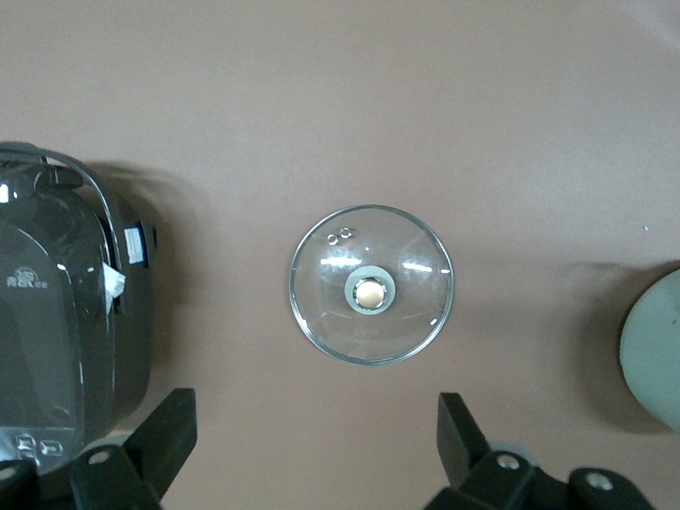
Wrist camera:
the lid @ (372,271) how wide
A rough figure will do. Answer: 24 cm.
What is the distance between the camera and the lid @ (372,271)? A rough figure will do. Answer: 57 cm.
